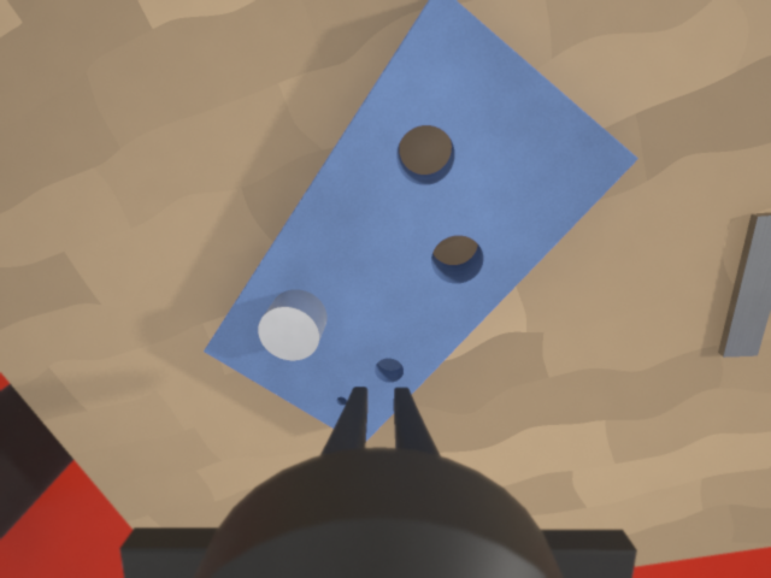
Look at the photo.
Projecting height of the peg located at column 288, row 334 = 16 millimeters
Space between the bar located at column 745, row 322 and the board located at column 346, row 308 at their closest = 61 millimeters
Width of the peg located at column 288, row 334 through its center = 24 millimeters
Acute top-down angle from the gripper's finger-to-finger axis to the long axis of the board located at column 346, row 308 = 55°
